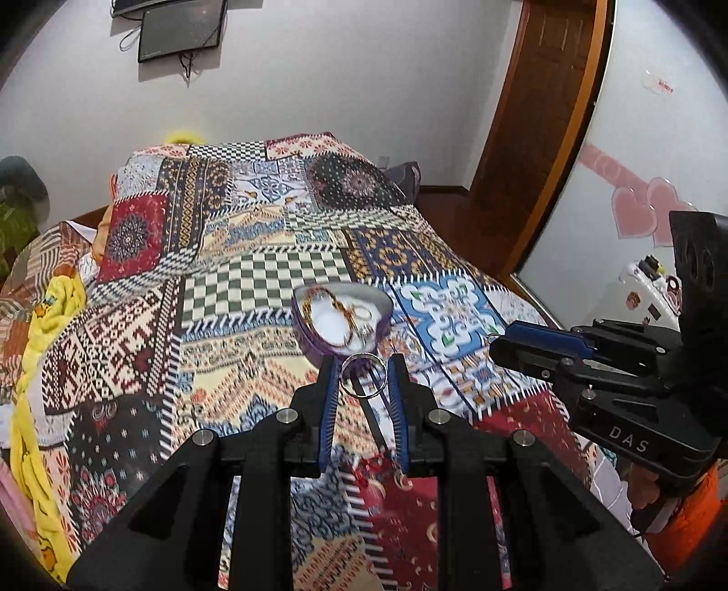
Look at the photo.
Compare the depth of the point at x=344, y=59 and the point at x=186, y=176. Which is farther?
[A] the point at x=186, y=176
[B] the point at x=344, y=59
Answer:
[B]
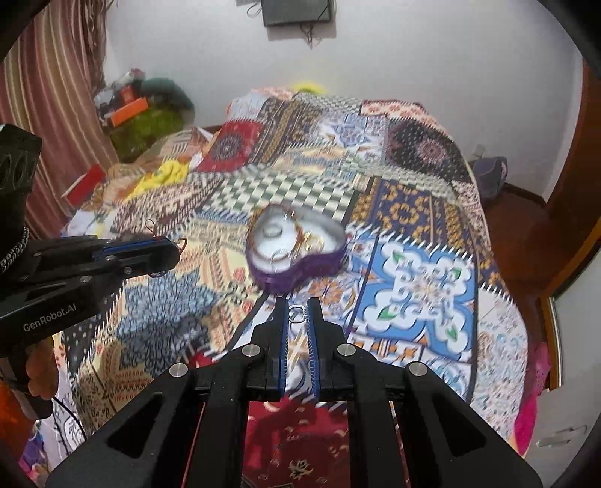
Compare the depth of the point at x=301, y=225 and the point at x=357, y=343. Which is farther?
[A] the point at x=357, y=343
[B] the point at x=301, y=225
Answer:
[B]
